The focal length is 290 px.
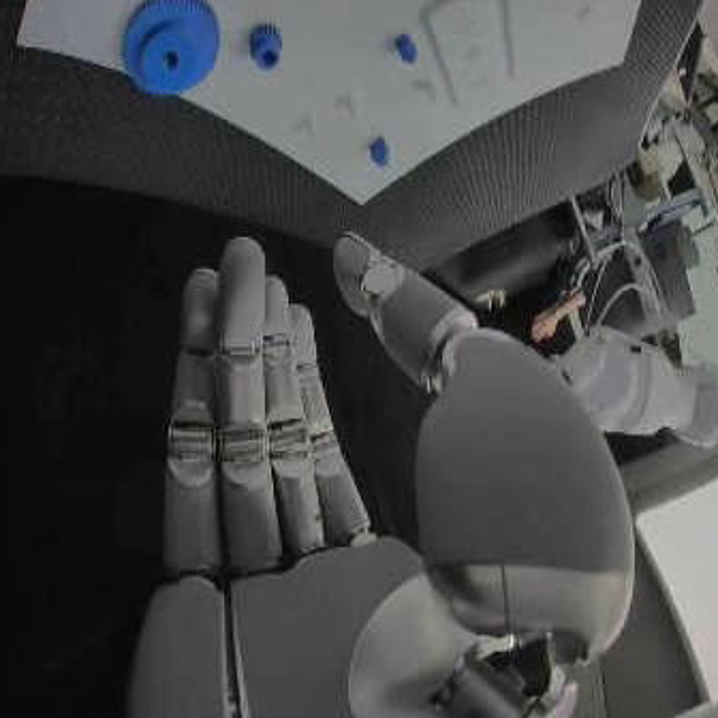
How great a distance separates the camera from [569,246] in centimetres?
126.0

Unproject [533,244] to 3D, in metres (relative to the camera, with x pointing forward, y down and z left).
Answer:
(1.376, -0.518, -0.953)

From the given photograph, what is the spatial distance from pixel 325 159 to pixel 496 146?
243mm

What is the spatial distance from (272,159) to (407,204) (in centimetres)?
24.4

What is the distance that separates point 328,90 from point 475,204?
1.280 ft

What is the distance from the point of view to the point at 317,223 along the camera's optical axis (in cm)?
40.6

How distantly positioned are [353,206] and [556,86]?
0.297 meters

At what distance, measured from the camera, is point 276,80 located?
0.180 m

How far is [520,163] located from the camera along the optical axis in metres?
0.391

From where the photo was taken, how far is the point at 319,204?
36.3cm

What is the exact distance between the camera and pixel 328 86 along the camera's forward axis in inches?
7.93

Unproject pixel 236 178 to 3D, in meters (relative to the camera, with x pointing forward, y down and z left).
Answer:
(0.262, -0.148, 0.127)

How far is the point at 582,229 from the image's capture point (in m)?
0.948

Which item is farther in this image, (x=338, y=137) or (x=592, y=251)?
(x=592, y=251)

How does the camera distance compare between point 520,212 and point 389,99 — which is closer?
point 389,99

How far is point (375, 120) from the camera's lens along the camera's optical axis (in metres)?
0.253

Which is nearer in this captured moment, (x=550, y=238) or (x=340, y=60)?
(x=340, y=60)
